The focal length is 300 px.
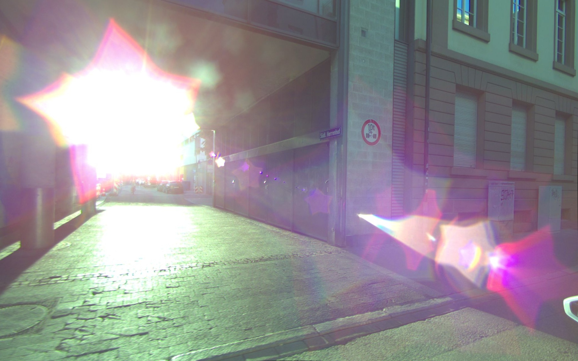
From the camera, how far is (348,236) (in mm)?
6490

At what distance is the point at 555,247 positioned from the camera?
7525mm

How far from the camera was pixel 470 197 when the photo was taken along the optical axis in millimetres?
8402

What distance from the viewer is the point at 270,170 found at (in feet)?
32.1

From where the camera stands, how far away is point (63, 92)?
10444 mm

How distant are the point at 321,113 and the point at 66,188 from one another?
10.1 m

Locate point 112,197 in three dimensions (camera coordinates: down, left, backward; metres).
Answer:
(1.01, 12.54, -20.78)

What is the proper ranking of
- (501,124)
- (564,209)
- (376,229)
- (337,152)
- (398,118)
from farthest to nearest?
(564,209) → (501,124) → (398,118) → (376,229) → (337,152)

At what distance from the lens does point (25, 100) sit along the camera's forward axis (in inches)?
217

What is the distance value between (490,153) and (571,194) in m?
5.52

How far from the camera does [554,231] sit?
979cm

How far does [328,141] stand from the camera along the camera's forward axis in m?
6.67

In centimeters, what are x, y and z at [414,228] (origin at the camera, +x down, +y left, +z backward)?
(109, -303, -731)

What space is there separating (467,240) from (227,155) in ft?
33.9

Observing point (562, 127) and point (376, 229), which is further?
point (562, 127)

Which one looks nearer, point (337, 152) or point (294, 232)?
point (337, 152)

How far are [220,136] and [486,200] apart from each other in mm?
12249

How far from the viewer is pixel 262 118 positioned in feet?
34.7

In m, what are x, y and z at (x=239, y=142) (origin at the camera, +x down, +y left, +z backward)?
(-1.70, 2.26, -12.94)

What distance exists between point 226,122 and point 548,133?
42.6 ft

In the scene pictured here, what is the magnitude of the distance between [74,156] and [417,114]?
42.9ft

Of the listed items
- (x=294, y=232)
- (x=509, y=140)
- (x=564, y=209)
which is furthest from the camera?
(x=564, y=209)
